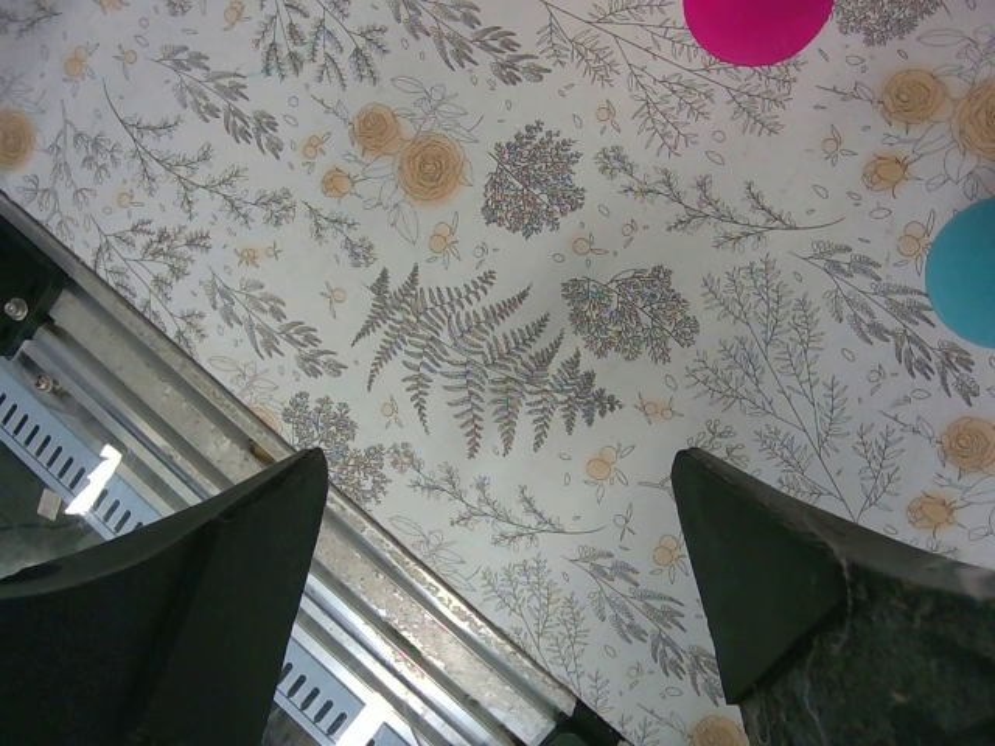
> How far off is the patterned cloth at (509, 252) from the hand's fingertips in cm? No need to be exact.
Close to 21 cm.
